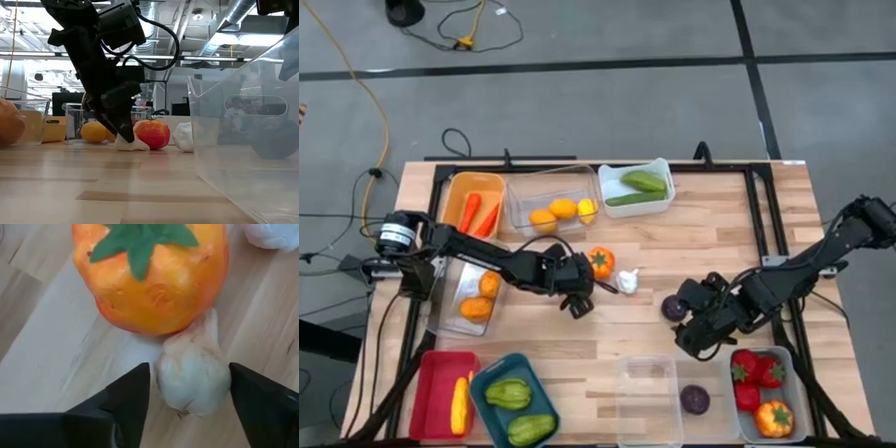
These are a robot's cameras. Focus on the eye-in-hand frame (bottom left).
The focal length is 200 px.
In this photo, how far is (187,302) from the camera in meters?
0.087

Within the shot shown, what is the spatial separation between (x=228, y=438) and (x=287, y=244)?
0.401ft

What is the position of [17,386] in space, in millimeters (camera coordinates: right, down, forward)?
(-88, 34, 144)

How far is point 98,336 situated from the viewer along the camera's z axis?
0.462 ft

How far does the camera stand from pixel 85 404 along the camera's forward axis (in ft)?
0.216

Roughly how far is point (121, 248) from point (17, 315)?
0.112m

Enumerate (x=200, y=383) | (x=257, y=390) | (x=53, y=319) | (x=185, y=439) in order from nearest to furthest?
(x=257, y=390) → (x=200, y=383) → (x=185, y=439) → (x=53, y=319)

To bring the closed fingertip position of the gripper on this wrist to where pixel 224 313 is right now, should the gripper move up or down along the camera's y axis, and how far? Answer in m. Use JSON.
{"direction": "up", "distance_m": 0.035}

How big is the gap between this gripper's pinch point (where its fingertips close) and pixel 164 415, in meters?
0.036

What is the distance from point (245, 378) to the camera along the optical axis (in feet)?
0.270

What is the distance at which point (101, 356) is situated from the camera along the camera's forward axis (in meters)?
0.138

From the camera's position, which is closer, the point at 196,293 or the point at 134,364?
the point at 196,293

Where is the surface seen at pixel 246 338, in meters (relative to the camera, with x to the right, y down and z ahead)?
(0.062, 0.001, 0.124)

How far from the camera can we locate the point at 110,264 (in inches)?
3.28

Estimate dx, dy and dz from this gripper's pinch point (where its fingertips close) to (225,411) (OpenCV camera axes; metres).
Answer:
(0.025, 0.026, 0.011)

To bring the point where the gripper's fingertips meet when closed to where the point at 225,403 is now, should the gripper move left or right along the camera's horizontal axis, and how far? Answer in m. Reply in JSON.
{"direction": "right", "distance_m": 0.025}

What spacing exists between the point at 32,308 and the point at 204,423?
14.1 centimetres

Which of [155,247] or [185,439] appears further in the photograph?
[185,439]

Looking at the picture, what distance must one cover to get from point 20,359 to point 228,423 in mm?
144

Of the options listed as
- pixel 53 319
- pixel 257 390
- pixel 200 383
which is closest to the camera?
pixel 257 390

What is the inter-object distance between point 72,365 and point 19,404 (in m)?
0.043

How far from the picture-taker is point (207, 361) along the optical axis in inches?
3.76

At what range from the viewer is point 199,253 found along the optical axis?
0.078m

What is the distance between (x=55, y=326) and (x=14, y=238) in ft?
0.264

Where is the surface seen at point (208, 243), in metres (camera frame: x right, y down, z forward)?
(0.024, -0.037, 0.080)

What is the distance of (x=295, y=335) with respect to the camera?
11.8 cm
